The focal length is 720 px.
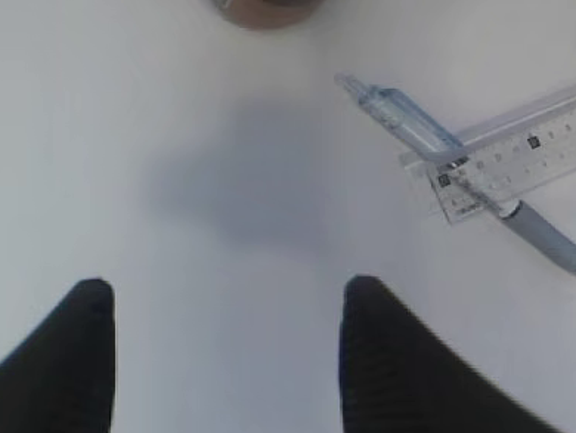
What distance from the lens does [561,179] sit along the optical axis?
1.181 feet

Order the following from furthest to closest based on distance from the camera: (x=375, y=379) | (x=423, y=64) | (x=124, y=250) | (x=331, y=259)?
(x=423, y=64), (x=331, y=259), (x=124, y=250), (x=375, y=379)

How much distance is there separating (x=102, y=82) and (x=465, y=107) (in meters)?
0.170

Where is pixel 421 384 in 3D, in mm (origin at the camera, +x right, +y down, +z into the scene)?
(15, 19, 89)

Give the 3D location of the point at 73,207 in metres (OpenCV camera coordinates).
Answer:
(-0.087, -0.003, 0.289)

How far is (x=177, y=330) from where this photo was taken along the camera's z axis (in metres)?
0.296

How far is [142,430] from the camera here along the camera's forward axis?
28.8 cm

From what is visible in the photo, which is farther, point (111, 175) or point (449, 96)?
point (449, 96)

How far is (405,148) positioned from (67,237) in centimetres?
15.5

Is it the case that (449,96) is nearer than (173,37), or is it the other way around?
(173,37)

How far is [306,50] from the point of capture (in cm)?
32.8

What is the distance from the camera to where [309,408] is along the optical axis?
309mm

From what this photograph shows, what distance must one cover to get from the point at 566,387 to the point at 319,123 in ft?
0.521

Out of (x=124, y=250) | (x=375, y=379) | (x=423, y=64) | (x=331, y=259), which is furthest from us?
(x=423, y=64)

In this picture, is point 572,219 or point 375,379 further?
point 572,219

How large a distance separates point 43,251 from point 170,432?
8.6 centimetres

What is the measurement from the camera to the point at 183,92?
0.308 metres

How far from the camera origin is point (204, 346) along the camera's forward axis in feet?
0.980

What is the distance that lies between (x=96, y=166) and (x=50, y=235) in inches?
1.32

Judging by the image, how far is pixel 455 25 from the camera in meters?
0.354

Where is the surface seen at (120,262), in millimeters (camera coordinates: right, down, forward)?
(-68, 19, 292)

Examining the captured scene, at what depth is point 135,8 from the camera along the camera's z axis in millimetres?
306

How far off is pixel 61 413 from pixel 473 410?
0.046m
